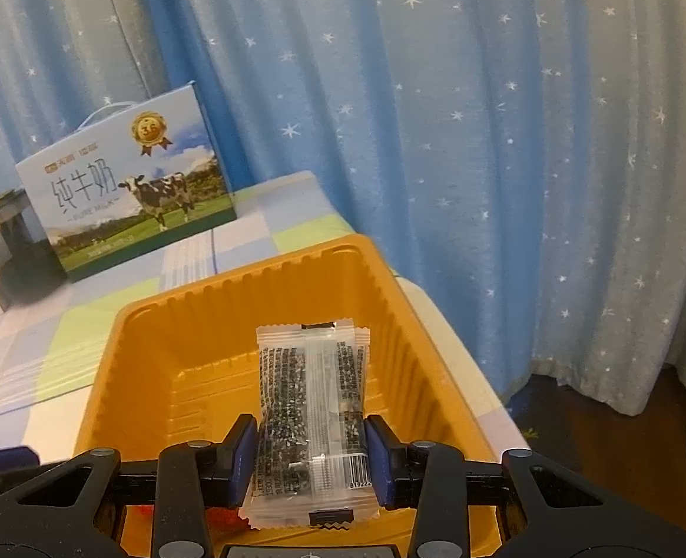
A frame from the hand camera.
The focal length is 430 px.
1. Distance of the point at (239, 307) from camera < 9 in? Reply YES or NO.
NO
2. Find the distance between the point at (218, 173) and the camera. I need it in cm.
57.4 cm
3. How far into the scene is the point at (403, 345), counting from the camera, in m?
0.245 m
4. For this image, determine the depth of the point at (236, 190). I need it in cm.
74.2 cm
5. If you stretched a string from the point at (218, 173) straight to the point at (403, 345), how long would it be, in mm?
427 mm
